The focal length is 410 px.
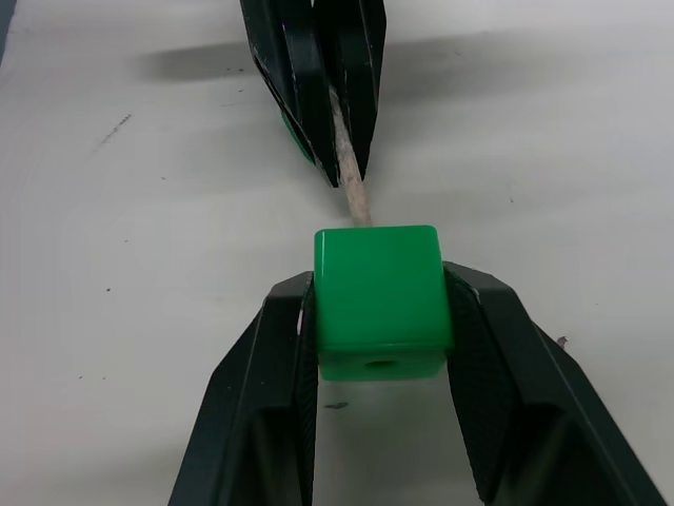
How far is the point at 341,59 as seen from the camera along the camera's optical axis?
10.4 cm

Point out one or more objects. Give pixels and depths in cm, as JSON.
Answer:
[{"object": "dark green cube", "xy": [378, 295], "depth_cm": 8.1}]

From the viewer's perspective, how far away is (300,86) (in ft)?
0.33

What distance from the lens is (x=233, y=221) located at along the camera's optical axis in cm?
12.3

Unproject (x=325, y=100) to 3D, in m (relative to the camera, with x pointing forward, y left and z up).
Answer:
(0.102, 0.003, 0.037)

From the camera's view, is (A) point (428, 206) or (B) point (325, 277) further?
(A) point (428, 206)

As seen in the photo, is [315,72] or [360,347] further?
[315,72]

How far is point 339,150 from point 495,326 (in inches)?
2.49

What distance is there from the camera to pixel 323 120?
10.4 centimetres

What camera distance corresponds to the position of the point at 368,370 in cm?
9.0

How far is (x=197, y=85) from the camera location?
14.9 cm

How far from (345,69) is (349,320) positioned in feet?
0.21

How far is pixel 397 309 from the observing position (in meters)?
0.08

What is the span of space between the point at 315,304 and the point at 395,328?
16mm

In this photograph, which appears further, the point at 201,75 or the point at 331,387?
the point at 201,75

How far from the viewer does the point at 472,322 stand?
0.233ft

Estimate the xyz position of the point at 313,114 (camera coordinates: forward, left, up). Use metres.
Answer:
(0.103, 0.006, 0.034)
